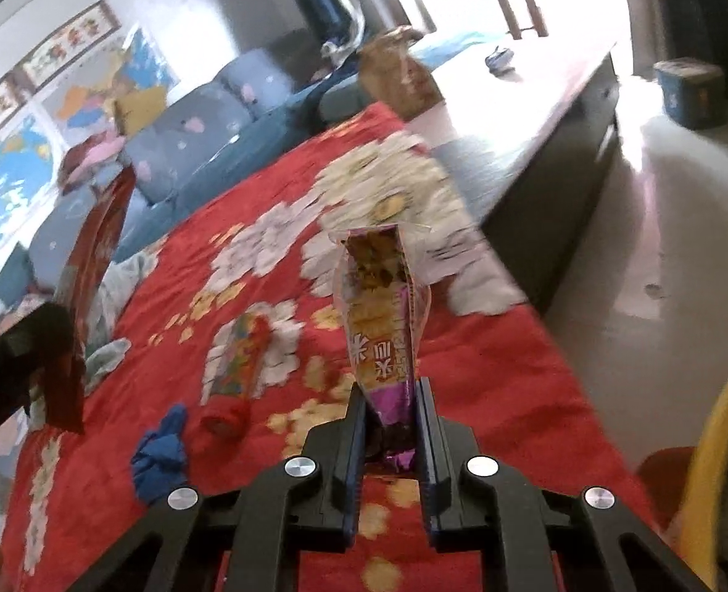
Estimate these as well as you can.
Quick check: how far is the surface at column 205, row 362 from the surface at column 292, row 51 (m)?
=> 3.038 meters
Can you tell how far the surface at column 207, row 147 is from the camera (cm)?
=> 234.9 centimeters
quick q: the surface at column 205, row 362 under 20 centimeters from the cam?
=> no
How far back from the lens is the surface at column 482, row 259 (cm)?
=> 22.8 centimeters
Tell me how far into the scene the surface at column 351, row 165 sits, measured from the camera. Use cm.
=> 46.0 centimeters
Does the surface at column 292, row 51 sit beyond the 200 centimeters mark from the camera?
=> yes
